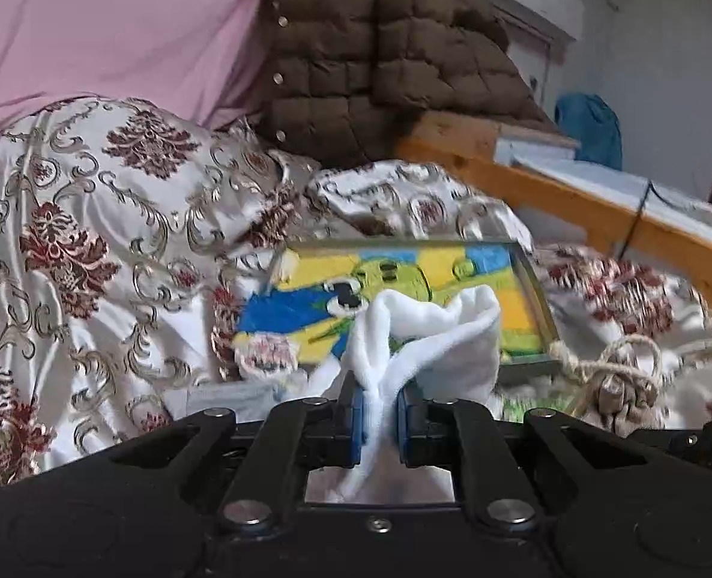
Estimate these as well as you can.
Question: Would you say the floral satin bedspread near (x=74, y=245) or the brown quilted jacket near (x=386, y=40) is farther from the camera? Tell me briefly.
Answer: It would be the brown quilted jacket.

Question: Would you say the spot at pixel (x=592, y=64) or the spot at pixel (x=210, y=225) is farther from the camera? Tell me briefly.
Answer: It would be the spot at pixel (x=592, y=64).

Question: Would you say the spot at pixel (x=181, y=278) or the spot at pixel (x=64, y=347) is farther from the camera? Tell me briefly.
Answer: It would be the spot at pixel (x=181, y=278).

